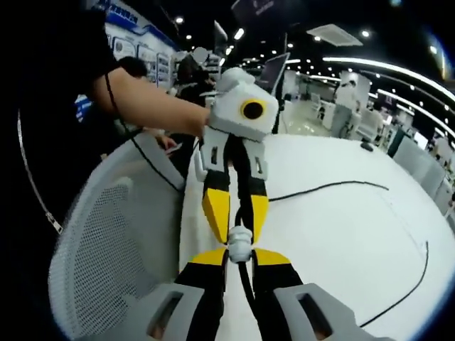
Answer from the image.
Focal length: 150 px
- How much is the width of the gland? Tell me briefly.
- 1.9 centimetres, roughly.
